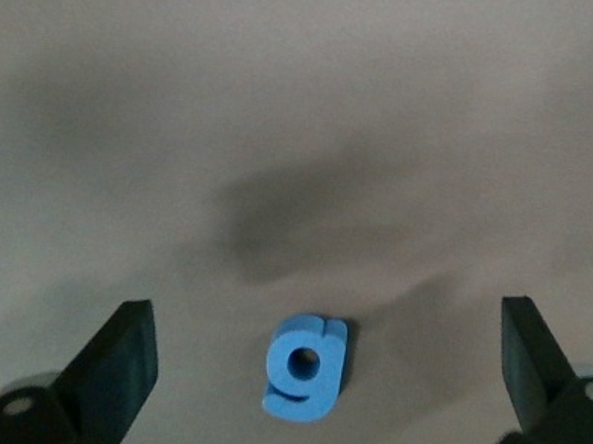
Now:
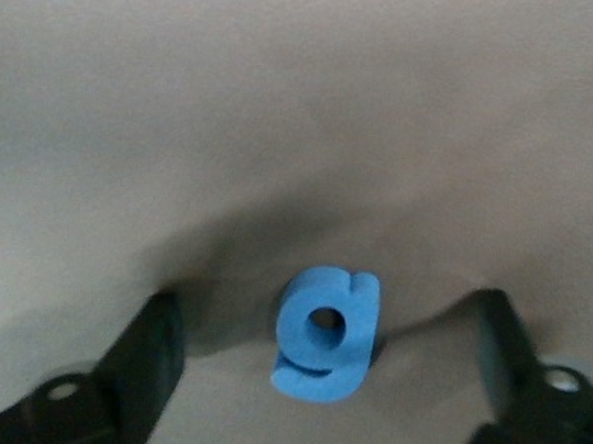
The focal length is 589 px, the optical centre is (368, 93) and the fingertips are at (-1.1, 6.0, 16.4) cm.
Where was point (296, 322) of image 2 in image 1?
[282, 358]
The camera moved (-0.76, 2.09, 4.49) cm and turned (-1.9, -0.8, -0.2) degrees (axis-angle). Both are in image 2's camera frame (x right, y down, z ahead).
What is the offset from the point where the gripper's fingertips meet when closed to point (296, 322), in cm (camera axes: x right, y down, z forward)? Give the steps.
Match in image 1: (282, 358)
Lens distortion: small, but the shift is too small to rely on once the turn is undone
Depth ≈ 13.7 cm
Right of the camera = (x - centre x) × depth / focal length = (296 - 368) × 13.7 / 589 = -1.7 cm
Down from the camera = (y - centre y) × depth / focal length = (322 - 93) × 13.7 / 589 = 5.3 cm
From the fingertips = (right, down, depth) - fingertips = (-1.7, 5.3, 13.7) - (-1.1, 6.0, 16.4) = (-0.6, -0.7, -2.7) cm
Between the fingers? maybe
